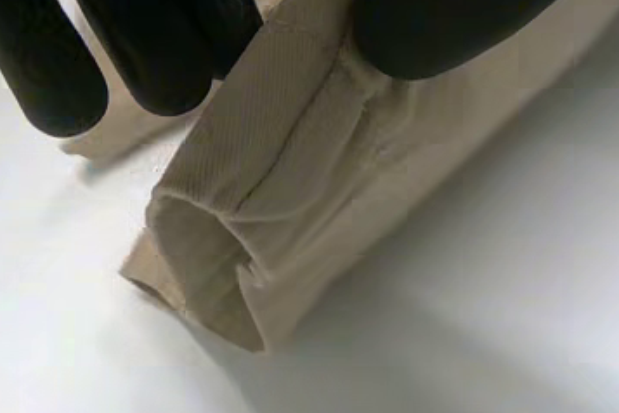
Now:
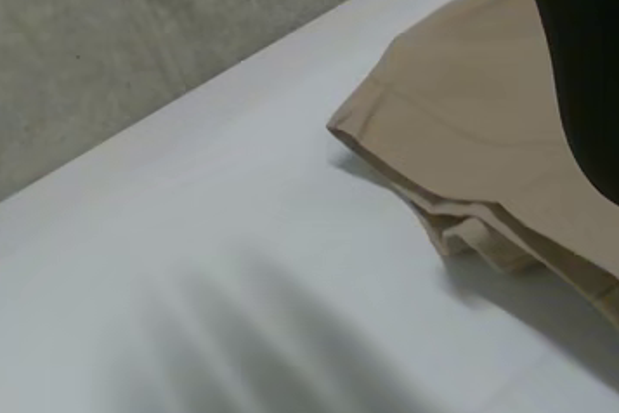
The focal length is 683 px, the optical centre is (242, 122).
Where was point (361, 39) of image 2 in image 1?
out of view
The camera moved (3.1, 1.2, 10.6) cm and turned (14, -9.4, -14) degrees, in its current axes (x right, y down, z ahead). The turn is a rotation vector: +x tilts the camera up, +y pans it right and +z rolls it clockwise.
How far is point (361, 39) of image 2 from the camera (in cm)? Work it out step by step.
In image 1: out of view, so can't triangulate
Depth ≈ 67.3 cm
